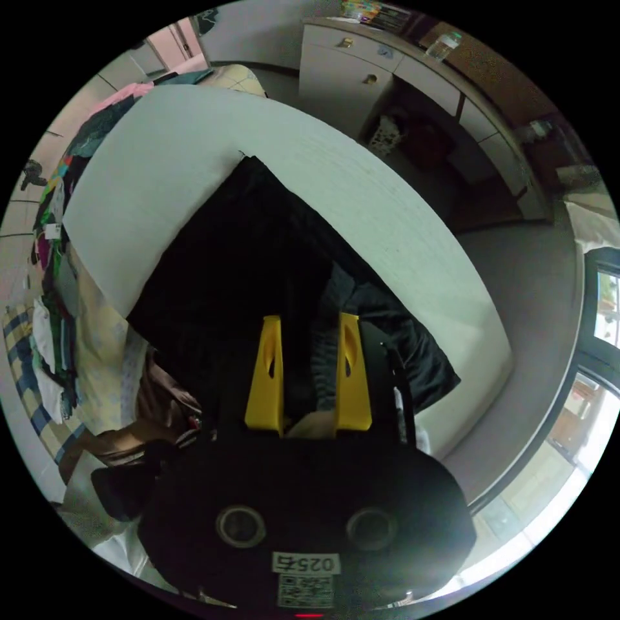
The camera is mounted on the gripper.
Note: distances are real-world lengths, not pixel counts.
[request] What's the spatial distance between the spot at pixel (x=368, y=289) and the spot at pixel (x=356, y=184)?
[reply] Looks like 155 mm.
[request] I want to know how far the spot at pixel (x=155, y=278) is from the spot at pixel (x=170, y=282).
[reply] About 30 mm apart.
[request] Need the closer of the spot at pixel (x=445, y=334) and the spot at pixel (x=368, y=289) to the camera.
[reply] The spot at pixel (x=368, y=289).
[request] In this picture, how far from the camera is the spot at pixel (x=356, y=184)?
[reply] That's 216 mm.
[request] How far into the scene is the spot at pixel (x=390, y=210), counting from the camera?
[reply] The camera is 228 mm from the spot at pixel (x=390, y=210).
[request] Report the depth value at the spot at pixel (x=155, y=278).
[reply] It's about 214 mm away.
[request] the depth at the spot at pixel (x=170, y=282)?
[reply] Estimated at 219 mm.
